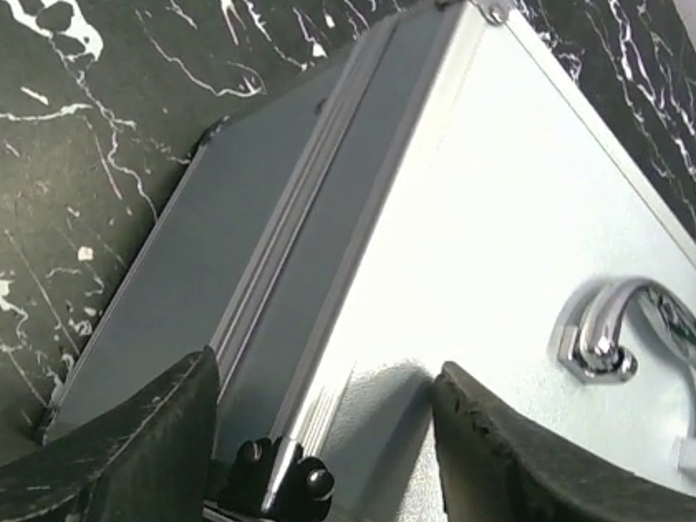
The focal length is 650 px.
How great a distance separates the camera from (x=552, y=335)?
6.99 inches

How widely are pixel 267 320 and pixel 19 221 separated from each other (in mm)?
145

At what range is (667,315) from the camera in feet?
0.68

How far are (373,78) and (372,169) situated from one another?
0.04 metres

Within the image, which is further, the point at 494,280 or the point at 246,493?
the point at 494,280

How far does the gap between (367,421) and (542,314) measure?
6.6 centimetres

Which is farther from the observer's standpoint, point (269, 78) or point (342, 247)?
point (269, 78)

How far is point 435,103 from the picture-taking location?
0.518 ft

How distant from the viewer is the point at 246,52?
0.32 m

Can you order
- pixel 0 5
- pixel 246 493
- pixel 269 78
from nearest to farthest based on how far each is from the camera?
pixel 246 493
pixel 0 5
pixel 269 78

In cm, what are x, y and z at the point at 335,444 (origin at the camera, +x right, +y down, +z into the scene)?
(-0.3, 3.7, 12.8)

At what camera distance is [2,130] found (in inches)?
9.65

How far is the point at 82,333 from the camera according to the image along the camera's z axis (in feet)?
0.83

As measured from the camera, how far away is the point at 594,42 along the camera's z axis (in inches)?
21.38

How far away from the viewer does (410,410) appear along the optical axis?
0.14m

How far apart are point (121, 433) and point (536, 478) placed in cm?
6.0

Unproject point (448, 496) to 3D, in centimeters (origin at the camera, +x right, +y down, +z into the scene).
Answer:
(2.0, 4.8, 13.0)

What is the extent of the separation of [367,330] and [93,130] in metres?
0.18

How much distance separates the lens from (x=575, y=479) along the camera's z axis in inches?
3.20

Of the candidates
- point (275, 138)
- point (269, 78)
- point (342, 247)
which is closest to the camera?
point (342, 247)

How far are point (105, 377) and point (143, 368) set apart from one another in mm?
33

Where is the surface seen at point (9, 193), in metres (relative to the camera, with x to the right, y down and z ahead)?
(-0.129, -0.026, 0.243)

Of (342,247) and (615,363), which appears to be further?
(615,363)
